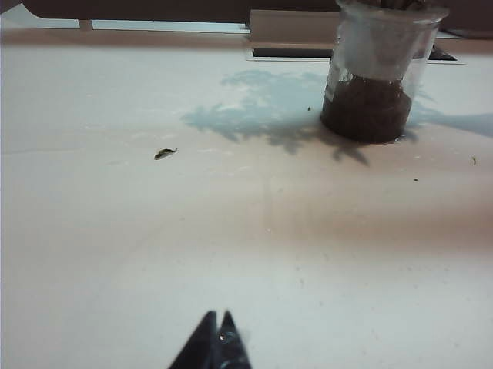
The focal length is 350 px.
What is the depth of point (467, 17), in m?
0.737
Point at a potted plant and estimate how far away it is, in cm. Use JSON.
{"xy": [386, 36], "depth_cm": 33.8}
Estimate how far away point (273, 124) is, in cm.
43.0
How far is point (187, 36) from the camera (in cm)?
68.7
